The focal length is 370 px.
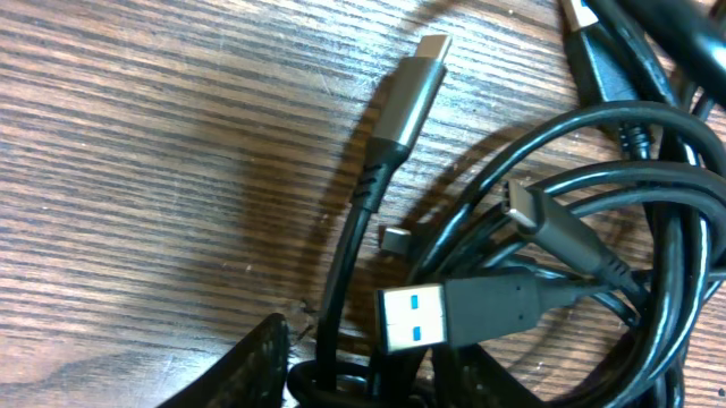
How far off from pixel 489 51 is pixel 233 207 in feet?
0.26

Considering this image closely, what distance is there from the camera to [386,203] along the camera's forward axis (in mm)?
102

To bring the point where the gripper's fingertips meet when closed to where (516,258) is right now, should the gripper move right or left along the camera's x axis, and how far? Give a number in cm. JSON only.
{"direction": "right", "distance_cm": 4.4}

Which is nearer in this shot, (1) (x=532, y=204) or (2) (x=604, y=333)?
(1) (x=532, y=204)

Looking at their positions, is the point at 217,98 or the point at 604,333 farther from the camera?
the point at 604,333

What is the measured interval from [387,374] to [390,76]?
0.253ft

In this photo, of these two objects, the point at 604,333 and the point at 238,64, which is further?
the point at 604,333

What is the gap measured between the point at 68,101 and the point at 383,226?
3.29 inches

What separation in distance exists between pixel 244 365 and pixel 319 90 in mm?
66

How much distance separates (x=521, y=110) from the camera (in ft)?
0.34

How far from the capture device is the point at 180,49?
0.09m

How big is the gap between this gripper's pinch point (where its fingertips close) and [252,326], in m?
0.03

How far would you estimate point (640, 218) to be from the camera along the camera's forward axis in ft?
0.37

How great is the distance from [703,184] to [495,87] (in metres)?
0.06

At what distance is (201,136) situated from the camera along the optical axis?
0.09m

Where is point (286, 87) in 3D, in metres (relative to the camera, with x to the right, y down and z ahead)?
(-0.020, -0.030, 0.093)

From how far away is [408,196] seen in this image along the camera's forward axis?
0.10 m

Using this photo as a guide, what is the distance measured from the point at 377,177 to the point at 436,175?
0.02m

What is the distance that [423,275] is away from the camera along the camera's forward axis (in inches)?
3.75

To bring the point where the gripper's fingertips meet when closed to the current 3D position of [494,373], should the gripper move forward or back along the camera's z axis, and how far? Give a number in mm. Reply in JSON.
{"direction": "back", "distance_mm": 31}

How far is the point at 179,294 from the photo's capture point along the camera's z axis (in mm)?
98

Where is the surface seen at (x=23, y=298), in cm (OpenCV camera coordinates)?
(-8.7, 2.4, 9.3)

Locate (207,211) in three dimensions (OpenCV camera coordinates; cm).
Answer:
(-4.1, 0.2, 9.6)

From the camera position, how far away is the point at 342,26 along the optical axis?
0.305 feet

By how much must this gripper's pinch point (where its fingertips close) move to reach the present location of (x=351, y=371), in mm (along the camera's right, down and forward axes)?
(-3, 15, 11)
